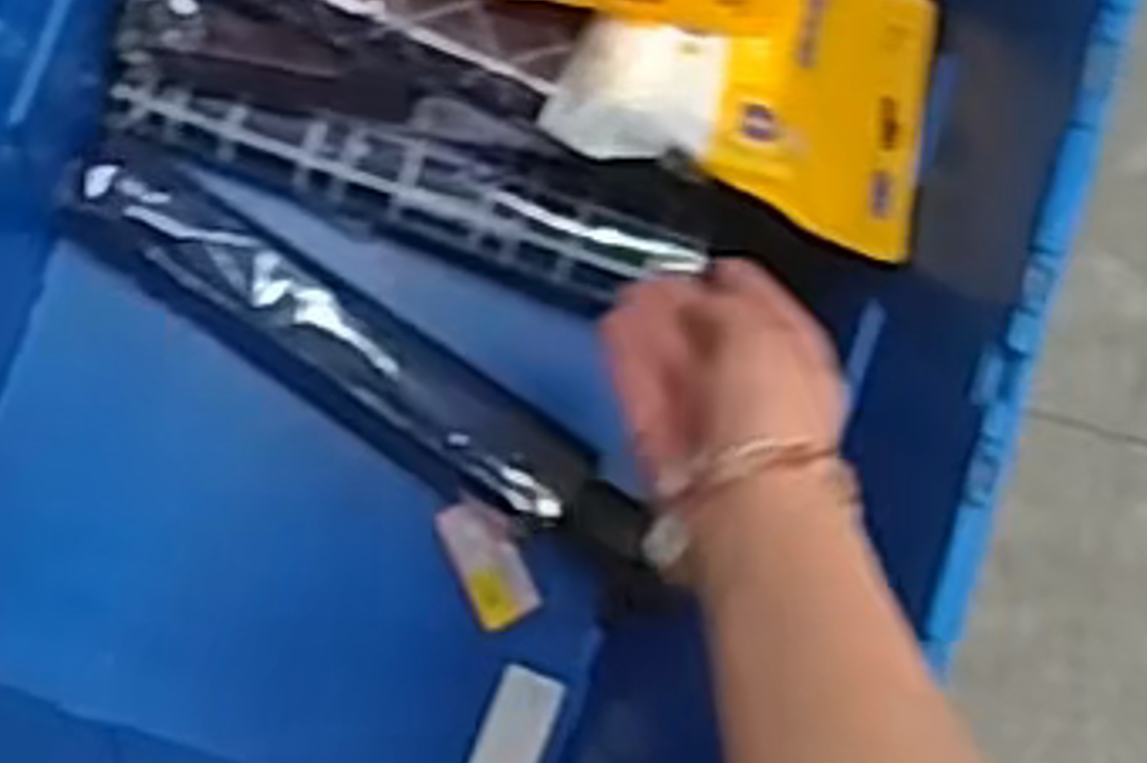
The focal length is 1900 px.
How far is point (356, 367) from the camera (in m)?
0.88
